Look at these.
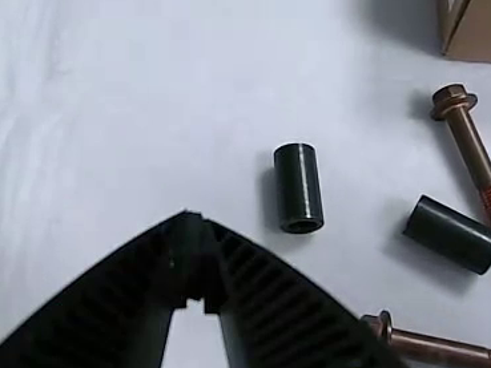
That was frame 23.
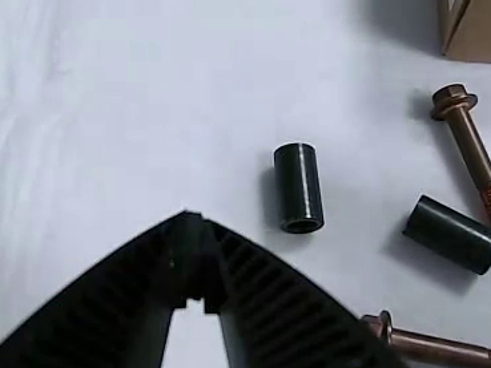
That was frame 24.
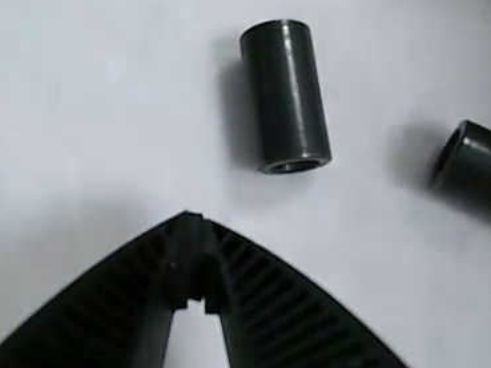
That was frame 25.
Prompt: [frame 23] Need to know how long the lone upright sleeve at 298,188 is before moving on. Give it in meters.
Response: Best guess, 0.04 m.

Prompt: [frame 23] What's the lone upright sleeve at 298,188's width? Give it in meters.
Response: It's about 0.02 m across.

